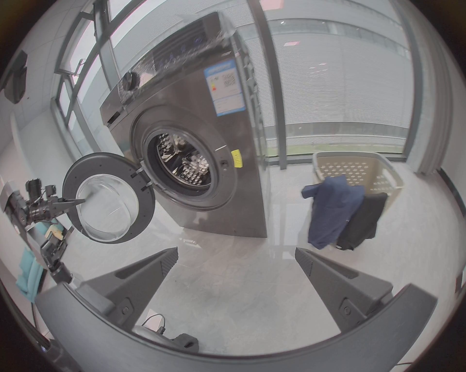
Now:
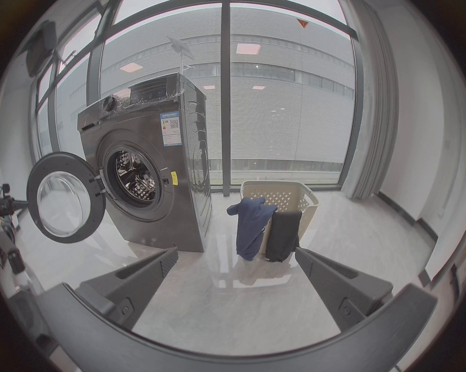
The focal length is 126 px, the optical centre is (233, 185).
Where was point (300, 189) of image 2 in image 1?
[379, 163]
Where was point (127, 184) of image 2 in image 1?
[175, 170]
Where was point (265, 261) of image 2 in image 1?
[335, 249]
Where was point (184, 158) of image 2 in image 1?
[250, 127]
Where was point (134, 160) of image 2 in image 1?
[177, 143]
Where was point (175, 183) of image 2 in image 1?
[239, 165]
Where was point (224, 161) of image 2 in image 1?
[278, 128]
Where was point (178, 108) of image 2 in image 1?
[231, 55]
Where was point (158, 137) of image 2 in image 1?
[207, 105]
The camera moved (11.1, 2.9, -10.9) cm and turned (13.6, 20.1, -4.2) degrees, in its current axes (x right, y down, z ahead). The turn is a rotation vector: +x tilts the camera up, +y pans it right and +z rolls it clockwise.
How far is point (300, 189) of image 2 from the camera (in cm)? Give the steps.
Match in image 1: (379, 163)
Lens distortion: too large to triangulate
Estimated depth ≈ 69.7 cm
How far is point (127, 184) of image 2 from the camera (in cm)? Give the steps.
Match in image 1: (175, 170)
Lens distortion: too large to triangulate
Estimated depth ≈ 65.3 cm
